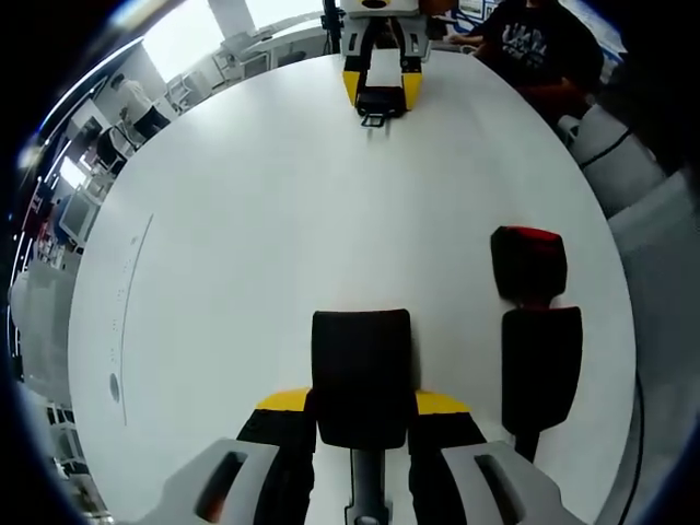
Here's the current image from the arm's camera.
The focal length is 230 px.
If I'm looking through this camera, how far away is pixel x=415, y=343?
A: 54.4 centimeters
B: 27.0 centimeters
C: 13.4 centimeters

C

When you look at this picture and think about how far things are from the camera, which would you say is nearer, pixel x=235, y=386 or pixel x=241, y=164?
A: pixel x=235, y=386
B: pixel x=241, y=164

A

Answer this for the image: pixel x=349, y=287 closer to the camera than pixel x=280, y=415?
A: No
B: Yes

A

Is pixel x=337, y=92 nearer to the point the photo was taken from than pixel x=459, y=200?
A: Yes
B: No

B

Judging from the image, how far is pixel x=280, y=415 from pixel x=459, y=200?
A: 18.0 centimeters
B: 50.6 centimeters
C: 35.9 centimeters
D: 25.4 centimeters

A

